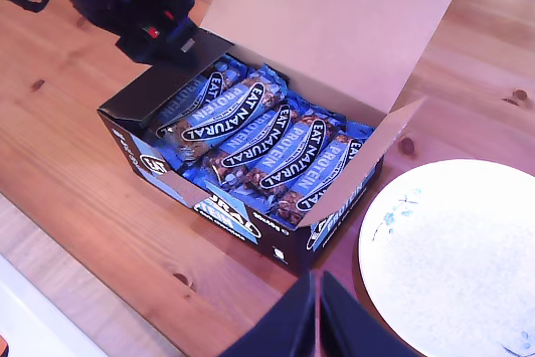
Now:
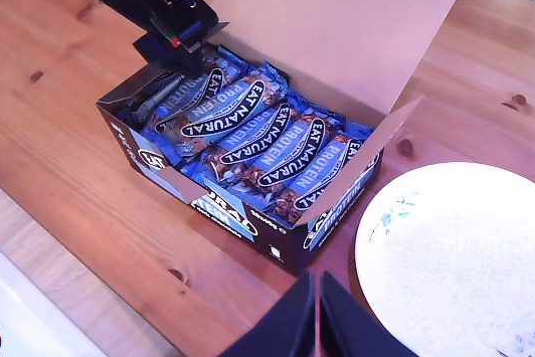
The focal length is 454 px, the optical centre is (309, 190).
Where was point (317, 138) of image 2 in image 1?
[318, 139]
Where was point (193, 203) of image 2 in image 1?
[196, 207]
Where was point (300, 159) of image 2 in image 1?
[301, 160]
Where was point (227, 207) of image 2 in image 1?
[230, 210]
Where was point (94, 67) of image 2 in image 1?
[94, 74]
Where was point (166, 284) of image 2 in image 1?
[171, 288]
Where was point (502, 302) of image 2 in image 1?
[507, 298]
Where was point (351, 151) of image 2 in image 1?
[352, 151]
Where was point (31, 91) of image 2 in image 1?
[33, 99]
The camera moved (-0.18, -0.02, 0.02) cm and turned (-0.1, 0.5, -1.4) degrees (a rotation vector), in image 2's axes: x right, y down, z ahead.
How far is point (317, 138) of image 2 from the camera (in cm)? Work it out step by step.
In image 1: (318, 139)
Lens distortion: small
With the camera's turn undone = (318, 139) rotated by (0.1, -0.5, 1.4) degrees = (315, 138)
Disparity in x = 315 - 317 = -2 px, too small to triangulate
Estimated depth: about 42.7 cm
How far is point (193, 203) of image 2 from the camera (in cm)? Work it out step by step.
In image 1: (196, 207)
Lens distortion: small
With the camera's turn undone = (196, 207) rotated by (0.1, -0.5, 1.4) degrees = (191, 203)
Disparity in x = 191 - 193 = -2 px, too small to triangulate
Estimated depth: about 44.1 cm
